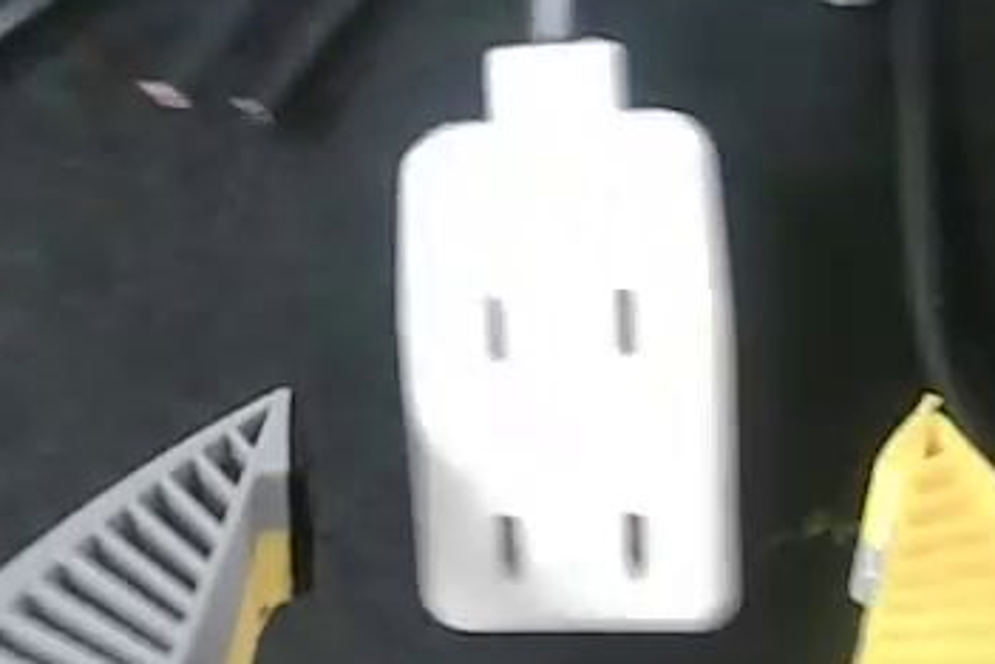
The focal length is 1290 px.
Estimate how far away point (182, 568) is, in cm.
10.1
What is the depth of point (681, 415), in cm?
11.0
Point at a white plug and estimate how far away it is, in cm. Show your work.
Location: (565, 302)
Endpoints: (557, 47), (573, 629)
Apparent span = √((573 − 557)² + (629 − 47)²) = 582 px
True span ≈ 5.1 cm
Depth = focal length × true span / apparent span = 1290 × 5.1 / 582 = 11.3 cm
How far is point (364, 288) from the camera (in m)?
0.144
